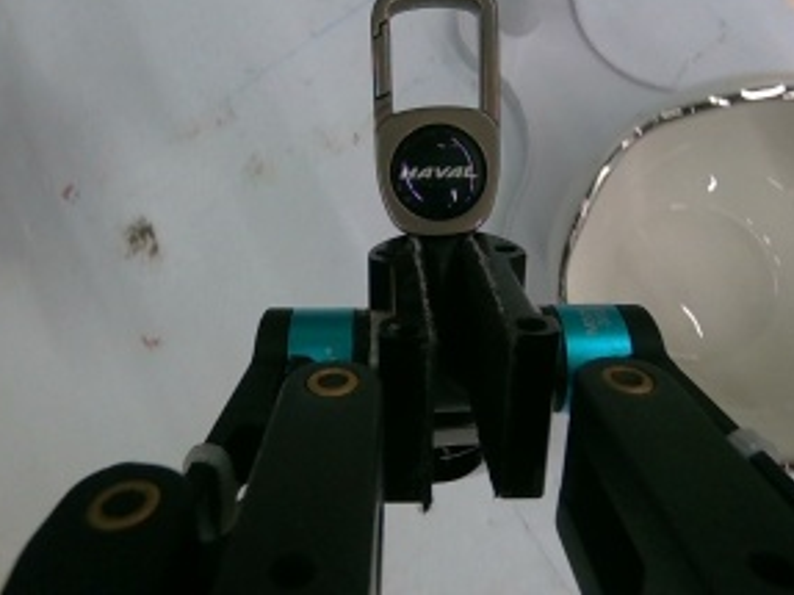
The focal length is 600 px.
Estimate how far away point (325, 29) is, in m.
0.321
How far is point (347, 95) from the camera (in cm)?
31.5
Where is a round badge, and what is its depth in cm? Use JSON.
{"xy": [438, 161], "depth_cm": 12.3}
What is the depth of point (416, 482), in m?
0.082
